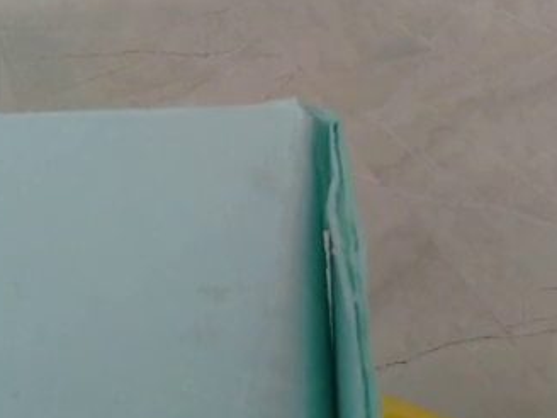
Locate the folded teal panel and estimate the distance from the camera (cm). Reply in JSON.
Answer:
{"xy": [41, 310], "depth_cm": 6.3}

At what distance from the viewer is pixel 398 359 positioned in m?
0.144

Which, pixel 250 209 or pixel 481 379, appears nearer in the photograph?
pixel 250 209

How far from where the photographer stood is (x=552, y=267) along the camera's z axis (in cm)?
14.0

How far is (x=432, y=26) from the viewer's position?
0.552 ft

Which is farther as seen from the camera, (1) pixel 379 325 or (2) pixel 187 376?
(1) pixel 379 325

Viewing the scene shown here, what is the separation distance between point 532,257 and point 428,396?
3.7cm

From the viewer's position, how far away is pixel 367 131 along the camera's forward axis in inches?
6.45

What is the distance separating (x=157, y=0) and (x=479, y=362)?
13.7 cm

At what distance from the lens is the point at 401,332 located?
0.477 ft

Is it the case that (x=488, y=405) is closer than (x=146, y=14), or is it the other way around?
(x=488, y=405)

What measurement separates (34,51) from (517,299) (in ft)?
0.514

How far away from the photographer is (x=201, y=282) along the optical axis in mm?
63

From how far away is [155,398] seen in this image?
0.188 ft

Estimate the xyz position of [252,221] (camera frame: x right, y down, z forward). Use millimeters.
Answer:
(-2, 1, 66)

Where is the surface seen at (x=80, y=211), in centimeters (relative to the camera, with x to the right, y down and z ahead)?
(-2.0, 0.0, 6.9)

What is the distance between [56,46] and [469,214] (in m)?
0.133

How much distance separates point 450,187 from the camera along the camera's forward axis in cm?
15.3
